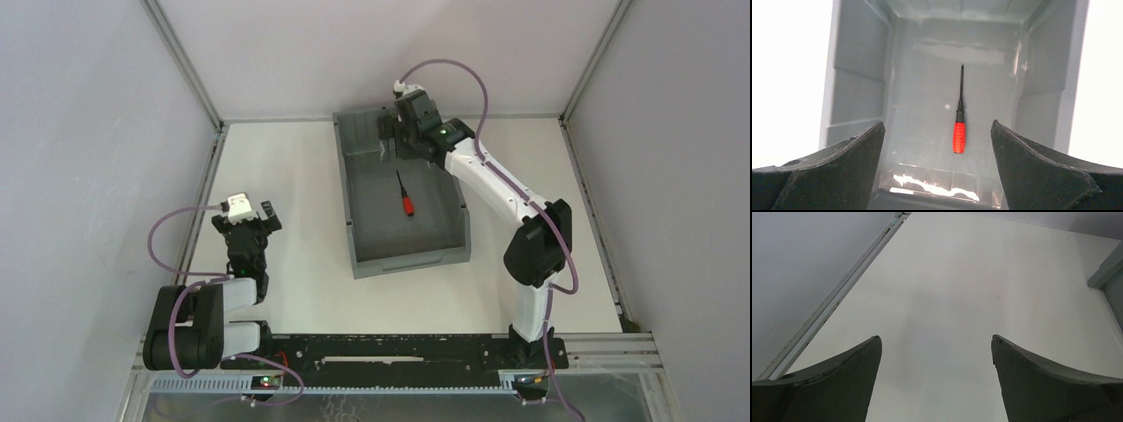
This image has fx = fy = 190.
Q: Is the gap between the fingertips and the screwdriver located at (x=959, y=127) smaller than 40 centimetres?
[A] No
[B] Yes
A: [B]
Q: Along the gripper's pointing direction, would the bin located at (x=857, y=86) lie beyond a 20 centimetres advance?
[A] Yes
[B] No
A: [B]
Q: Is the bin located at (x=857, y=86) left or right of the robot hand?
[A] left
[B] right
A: [A]
